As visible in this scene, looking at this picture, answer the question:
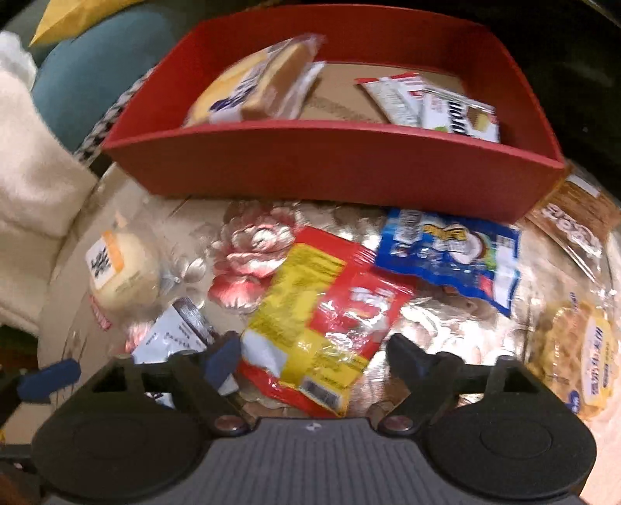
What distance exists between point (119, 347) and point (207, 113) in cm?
19.0

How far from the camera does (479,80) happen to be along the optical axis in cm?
18.9

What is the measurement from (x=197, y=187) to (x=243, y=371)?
0.416ft

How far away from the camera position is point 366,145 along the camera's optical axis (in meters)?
0.126

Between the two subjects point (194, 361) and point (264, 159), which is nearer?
point (194, 361)

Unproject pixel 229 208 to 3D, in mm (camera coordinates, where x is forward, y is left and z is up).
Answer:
(200, 59, 43)

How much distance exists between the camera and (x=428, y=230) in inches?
6.05

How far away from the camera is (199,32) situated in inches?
7.83

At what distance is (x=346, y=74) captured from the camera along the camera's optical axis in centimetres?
23.0

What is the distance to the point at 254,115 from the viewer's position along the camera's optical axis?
16.0cm

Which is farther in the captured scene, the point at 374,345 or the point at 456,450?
the point at 374,345

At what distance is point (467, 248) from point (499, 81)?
0.148 metres

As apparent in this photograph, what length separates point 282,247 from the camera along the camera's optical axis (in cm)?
18.3

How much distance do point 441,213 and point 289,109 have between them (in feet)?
0.435

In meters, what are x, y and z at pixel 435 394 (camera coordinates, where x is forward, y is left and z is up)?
(0.067, -0.033, -0.034)

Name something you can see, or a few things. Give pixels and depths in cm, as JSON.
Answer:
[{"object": "red cardboard box", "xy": [334, 155], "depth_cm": 13.9}]

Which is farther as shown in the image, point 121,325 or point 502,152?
point 121,325

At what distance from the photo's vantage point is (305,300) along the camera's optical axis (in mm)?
152
